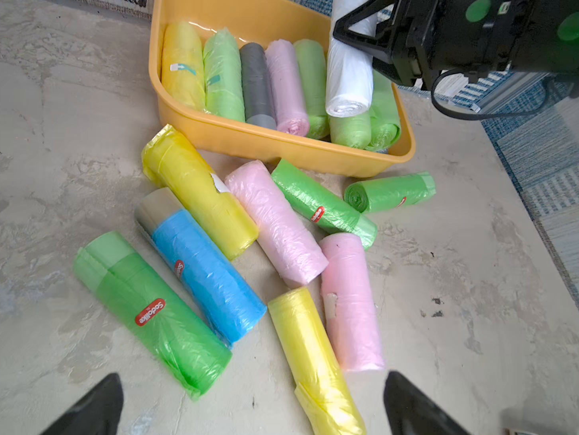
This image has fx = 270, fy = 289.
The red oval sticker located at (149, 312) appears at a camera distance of 210 mm.
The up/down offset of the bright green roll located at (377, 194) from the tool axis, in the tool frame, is 29 mm down.
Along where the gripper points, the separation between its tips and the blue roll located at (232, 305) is 117 mm.
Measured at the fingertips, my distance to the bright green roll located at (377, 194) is 314 mm.
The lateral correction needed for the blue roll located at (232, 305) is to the left.
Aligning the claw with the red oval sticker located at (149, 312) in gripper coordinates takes 83 mm to the left and 60 mm down.
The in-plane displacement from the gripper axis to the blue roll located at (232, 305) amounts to 20 mm to the left and 70 mm down.
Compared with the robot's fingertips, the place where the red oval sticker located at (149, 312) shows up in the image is higher.
